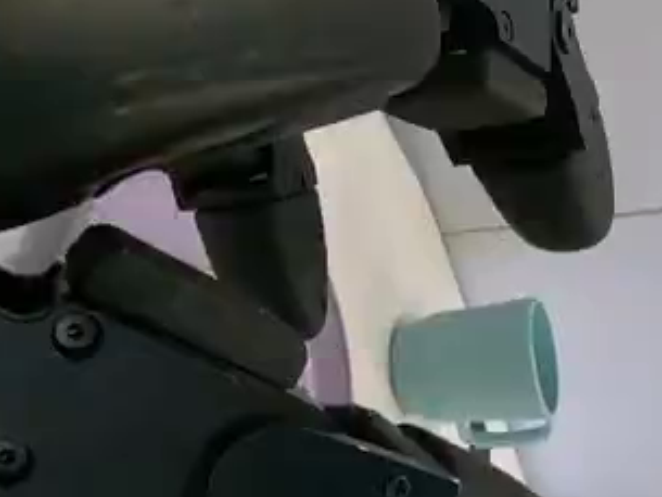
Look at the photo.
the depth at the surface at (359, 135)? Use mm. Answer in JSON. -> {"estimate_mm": 582}
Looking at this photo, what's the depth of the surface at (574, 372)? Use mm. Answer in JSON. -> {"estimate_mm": 747}
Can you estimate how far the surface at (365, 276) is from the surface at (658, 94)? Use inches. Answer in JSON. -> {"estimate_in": 9.2}
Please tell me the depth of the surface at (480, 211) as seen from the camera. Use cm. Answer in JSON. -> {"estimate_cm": 67.6}
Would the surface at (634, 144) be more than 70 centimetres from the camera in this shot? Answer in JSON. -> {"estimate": false}
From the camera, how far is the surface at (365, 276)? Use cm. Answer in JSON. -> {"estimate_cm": 55.5}
